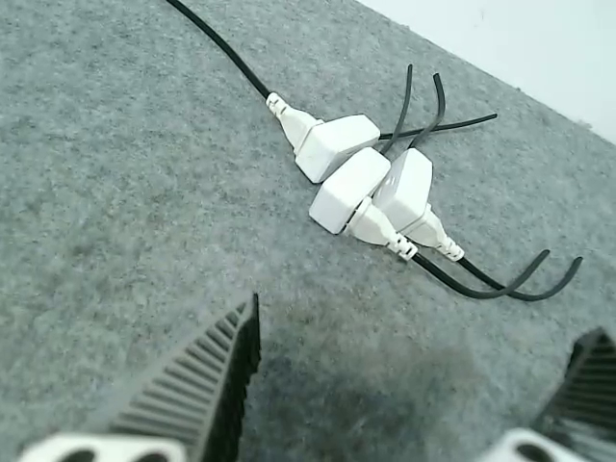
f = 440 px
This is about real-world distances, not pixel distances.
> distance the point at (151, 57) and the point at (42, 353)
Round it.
Approximately 0.15 m
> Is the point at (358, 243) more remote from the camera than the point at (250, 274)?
Yes
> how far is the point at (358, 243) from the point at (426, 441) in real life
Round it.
Approximately 0.09 m
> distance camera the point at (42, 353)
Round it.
Approximately 0.14 m
